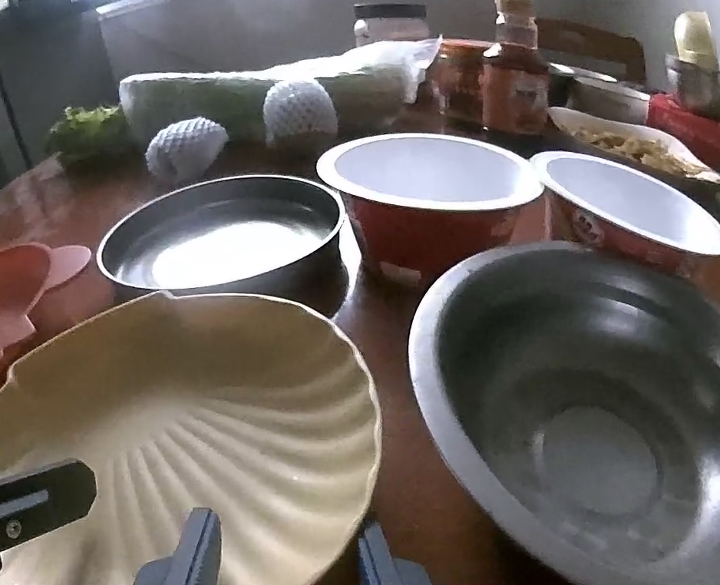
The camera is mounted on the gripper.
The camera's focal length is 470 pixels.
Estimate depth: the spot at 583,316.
0.175m.

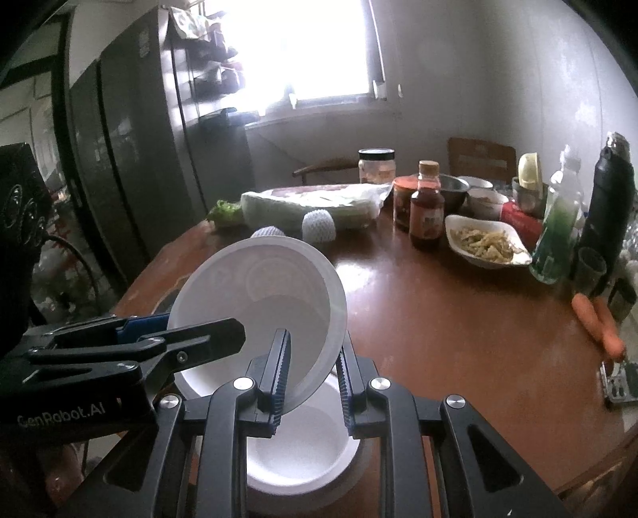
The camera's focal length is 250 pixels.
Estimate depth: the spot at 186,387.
0.103m.

